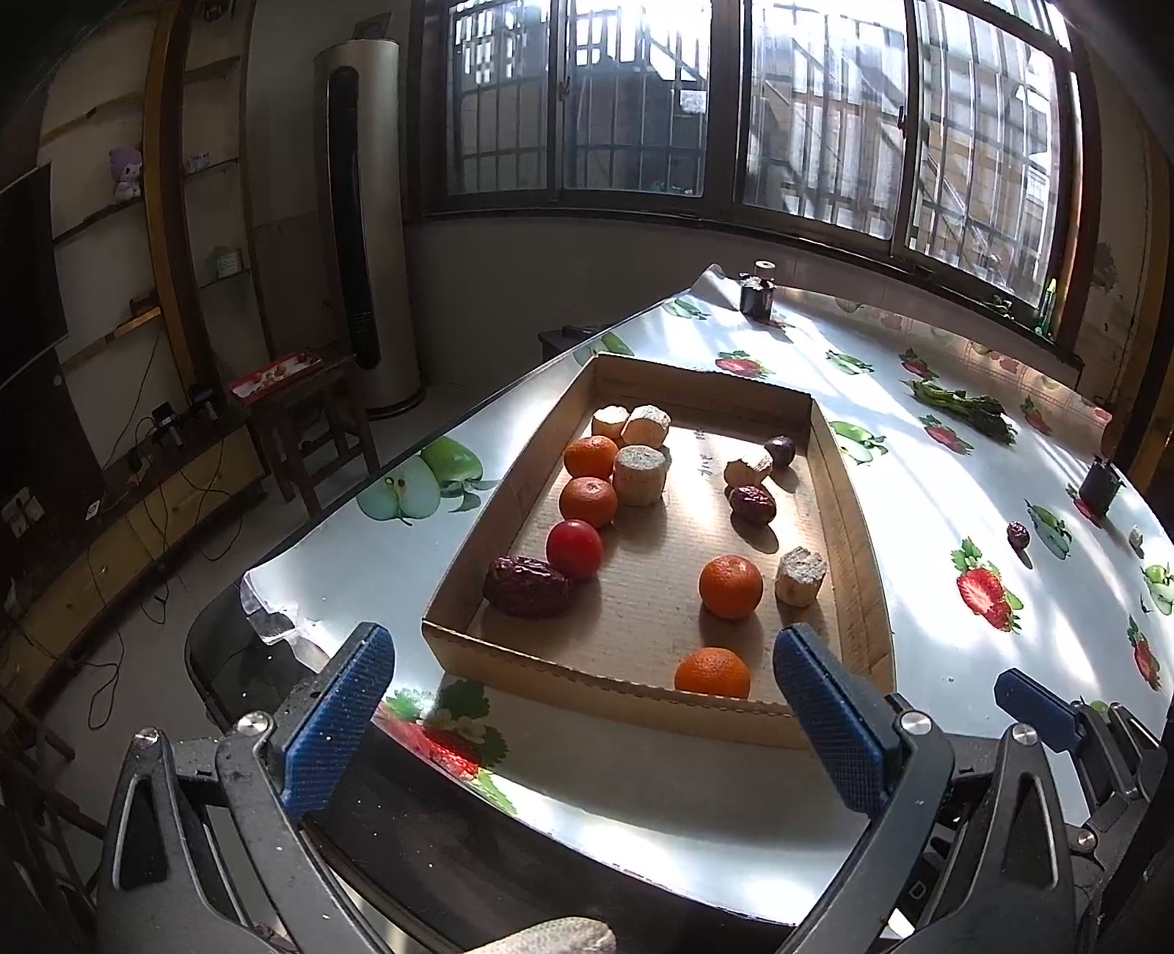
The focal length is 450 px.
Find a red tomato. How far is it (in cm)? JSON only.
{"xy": [572, 544], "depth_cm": 22.5}
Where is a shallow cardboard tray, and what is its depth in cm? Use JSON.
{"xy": [605, 657], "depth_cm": 20.2}
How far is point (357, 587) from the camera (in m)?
0.22
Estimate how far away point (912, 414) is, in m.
0.44
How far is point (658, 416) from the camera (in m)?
0.32
